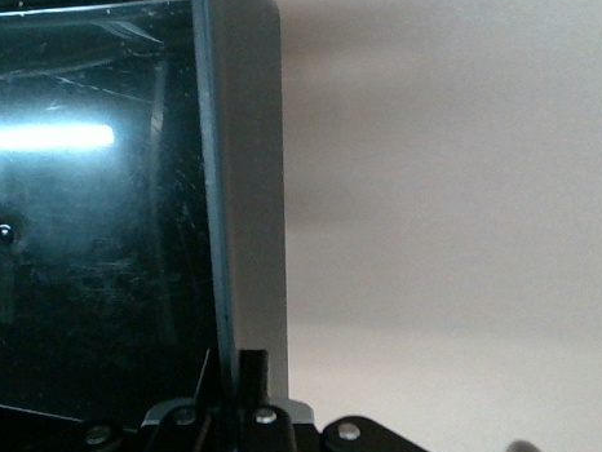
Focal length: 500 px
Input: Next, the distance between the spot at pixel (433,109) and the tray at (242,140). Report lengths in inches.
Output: Approximately 7.7 in.
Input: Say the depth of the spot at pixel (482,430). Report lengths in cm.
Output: Close to 40.2 cm.
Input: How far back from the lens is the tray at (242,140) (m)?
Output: About 0.131 m from the camera.
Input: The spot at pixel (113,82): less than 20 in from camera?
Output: yes
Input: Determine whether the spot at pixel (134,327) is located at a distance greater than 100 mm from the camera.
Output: yes
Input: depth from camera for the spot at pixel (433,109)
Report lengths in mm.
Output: Around 296 mm.
